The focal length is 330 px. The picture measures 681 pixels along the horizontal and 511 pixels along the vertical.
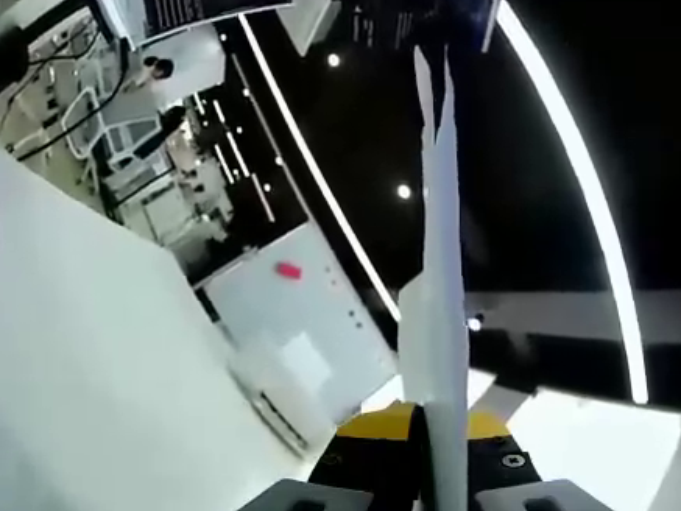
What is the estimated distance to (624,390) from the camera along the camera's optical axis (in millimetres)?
2007

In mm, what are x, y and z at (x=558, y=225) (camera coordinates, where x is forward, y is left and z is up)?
(2034, -1596, 230)

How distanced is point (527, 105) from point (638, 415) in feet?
9.32

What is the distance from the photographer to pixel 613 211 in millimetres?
1397

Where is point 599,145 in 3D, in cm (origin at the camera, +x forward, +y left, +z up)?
(151.5, -159.6, 72.0)

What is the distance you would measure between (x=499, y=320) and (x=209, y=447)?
3.32 meters

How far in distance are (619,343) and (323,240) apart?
2.52 metres

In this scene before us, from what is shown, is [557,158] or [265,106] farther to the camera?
[265,106]

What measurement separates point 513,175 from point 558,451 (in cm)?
245.8

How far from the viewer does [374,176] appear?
3.68 meters

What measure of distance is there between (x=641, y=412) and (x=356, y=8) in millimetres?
3430

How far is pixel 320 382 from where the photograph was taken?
1.20 m

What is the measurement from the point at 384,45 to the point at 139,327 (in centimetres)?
63.0

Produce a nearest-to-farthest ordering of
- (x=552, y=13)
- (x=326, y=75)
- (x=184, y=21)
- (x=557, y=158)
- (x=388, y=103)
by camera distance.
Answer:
(x=184, y=21)
(x=552, y=13)
(x=557, y=158)
(x=388, y=103)
(x=326, y=75)

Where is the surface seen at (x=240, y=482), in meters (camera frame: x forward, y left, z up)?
(0.335, 0.146, -0.284)

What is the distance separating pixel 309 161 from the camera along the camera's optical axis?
453.1 cm

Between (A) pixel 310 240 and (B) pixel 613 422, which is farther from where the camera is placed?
(B) pixel 613 422

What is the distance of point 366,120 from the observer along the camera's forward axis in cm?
330.5

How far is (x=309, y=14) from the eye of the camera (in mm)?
2552

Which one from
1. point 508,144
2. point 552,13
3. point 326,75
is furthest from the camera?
point 326,75

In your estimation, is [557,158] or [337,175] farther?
[337,175]

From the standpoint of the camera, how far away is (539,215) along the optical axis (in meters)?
2.15

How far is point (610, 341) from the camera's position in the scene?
201.5 cm
